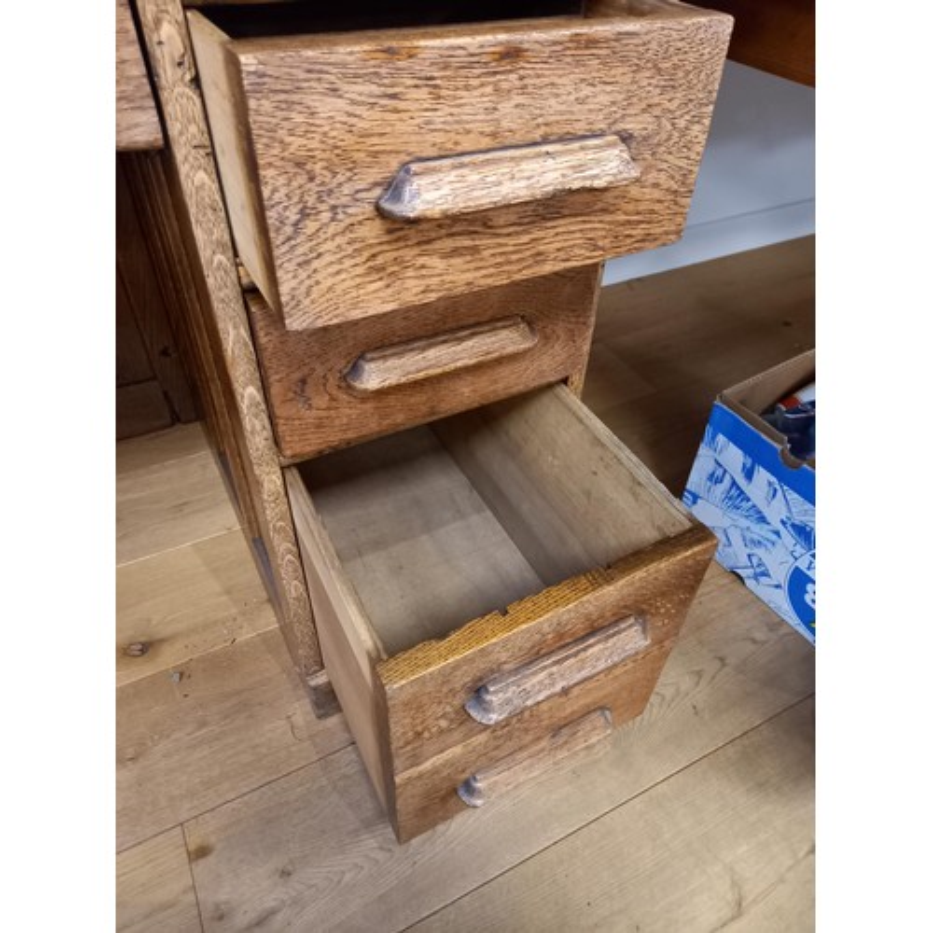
* **range to the blue cardboard box:** 1030 millimeters.
* **dist the blue cardboard box @ (762, 493) to the wooden drawer handle @ (504, 178):** 570 millimeters.
* **the wooden drawer handle @ (504, 178) camera range:** 584 millimeters.
